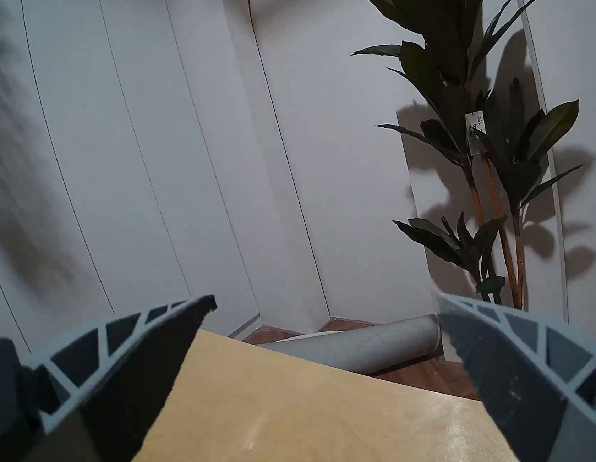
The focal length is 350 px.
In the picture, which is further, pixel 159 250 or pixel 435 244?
pixel 159 250

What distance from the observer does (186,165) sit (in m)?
1.950

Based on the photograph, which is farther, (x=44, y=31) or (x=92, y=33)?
(x=92, y=33)

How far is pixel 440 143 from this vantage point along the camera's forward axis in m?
1.058

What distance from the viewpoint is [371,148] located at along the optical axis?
1.594 m

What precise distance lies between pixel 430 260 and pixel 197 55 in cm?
163.4

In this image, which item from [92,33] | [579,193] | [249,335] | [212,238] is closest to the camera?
[579,193]

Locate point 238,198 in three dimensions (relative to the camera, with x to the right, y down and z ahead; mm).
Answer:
(-360, -186, 2056)

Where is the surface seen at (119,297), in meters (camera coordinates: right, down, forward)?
(-0.864, 0.328, 1.680)

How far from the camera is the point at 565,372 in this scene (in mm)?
61

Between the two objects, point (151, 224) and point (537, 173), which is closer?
point (537, 173)

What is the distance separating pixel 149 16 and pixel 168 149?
0.763 m

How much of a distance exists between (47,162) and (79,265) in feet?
1.580

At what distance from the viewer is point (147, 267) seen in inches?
70.45

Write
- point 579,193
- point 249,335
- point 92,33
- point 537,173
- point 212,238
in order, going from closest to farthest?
point 537,173 < point 579,193 < point 92,33 < point 212,238 < point 249,335

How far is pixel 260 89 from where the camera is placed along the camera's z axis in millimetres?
1817

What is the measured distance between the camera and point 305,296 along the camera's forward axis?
204.0 cm

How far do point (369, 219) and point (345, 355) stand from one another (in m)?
0.671

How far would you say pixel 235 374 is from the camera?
55.6 centimetres

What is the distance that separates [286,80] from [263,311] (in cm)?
143.3

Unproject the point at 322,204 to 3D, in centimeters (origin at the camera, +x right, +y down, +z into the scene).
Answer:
(13.1, -14.2, 192.0)

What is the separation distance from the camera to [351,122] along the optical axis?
1612mm

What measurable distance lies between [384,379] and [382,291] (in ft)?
1.601
